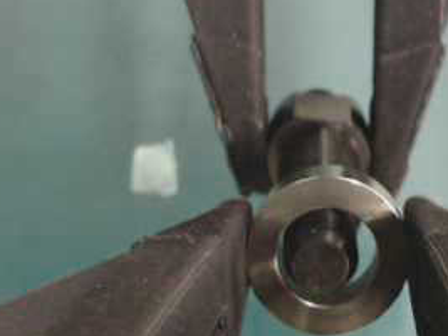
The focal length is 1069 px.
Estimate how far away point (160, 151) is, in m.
0.281
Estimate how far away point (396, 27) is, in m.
0.146
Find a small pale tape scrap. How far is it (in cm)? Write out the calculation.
Pixel: (153, 170)
Edges: (130, 168), (178, 168)
Span in pixels = 178 - 130 = 48 px
Real span ~ 1.2 cm
Depth = focal length * real span / span in pixels = 1069 * 1.2 / 48 = 26.7 cm
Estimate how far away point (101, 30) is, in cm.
29.9
